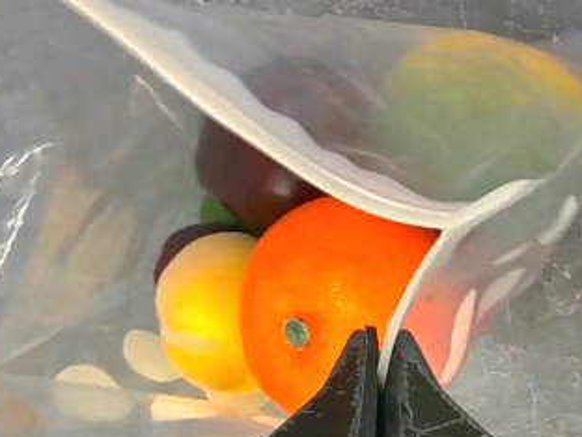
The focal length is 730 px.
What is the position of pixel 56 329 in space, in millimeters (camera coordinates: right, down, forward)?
(-73, 35, 241)

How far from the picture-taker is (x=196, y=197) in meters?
0.268

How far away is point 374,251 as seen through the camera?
0.206 metres

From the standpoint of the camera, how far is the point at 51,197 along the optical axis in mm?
221

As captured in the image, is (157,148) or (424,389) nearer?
(424,389)

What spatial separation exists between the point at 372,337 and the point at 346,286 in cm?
6.8

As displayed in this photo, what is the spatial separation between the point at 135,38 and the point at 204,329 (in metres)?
0.145

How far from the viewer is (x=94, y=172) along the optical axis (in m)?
0.229

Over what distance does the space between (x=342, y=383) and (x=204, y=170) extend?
0.162 m

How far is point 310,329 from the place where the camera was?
0.210m

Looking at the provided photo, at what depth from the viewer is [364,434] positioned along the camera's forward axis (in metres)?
0.091

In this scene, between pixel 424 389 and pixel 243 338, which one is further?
pixel 243 338

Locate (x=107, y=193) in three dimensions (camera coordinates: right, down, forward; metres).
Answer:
(-0.056, -0.007, 0.237)

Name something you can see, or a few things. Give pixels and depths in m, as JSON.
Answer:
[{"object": "zip-top bag", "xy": [2, 236], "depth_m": 0.215}]

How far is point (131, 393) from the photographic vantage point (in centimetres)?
25.3

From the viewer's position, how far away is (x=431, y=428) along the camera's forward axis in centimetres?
9.0

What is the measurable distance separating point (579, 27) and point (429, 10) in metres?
0.076
